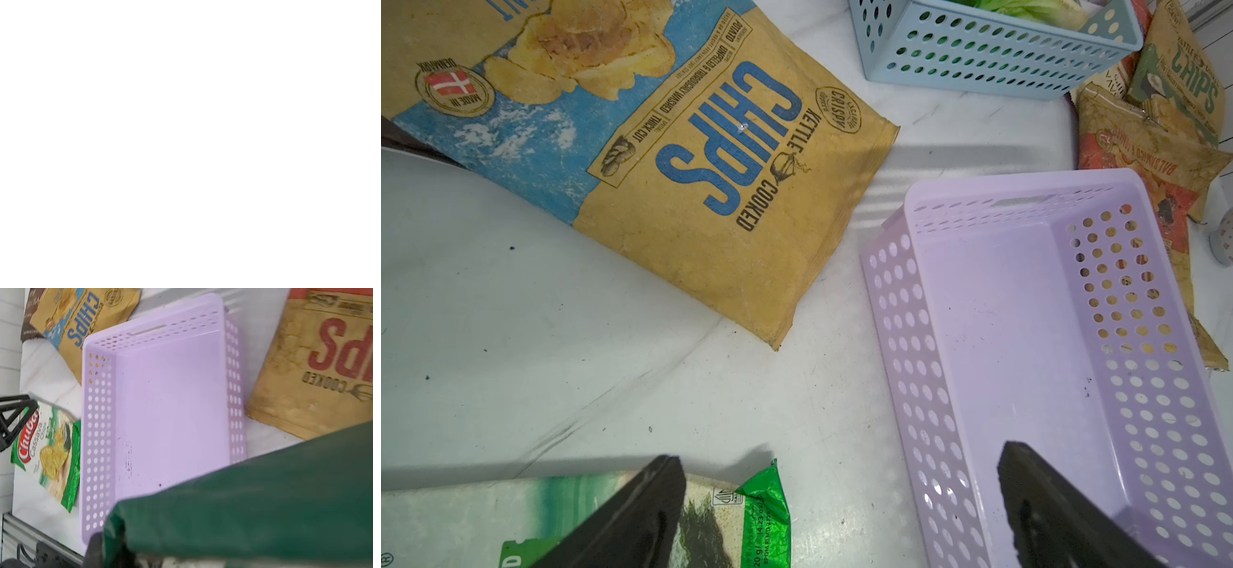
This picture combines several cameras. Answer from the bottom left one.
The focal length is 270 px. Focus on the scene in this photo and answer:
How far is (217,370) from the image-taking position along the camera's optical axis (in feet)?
1.346

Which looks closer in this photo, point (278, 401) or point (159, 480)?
point (278, 401)

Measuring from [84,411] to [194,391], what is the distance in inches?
7.35

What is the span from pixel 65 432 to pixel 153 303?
1.104 feet

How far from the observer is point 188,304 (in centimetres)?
35.3

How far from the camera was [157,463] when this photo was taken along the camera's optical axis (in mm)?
461

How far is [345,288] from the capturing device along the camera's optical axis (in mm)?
341

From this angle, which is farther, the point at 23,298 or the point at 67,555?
the point at 23,298

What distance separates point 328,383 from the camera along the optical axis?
0.355 metres

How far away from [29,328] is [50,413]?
9.63 inches

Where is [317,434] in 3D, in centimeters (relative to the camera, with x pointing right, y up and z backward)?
(13.9, -0.3, -36.1)

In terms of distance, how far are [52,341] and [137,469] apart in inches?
14.84

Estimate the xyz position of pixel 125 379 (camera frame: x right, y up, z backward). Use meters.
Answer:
(-0.115, 0.086, -0.502)

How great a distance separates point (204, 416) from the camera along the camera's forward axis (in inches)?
16.53

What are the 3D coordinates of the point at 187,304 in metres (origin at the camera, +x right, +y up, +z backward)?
(0.001, 0.149, -0.354)

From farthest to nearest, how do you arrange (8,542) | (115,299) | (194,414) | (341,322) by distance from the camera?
(8,542), (115,299), (194,414), (341,322)

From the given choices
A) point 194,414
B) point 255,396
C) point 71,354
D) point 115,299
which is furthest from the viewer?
point 71,354

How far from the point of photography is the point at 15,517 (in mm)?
727

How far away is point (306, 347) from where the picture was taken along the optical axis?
1.185 feet

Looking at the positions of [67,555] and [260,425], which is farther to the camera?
[67,555]

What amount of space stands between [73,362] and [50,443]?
206 mm

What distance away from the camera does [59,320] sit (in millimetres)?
595

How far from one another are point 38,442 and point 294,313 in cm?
61.3
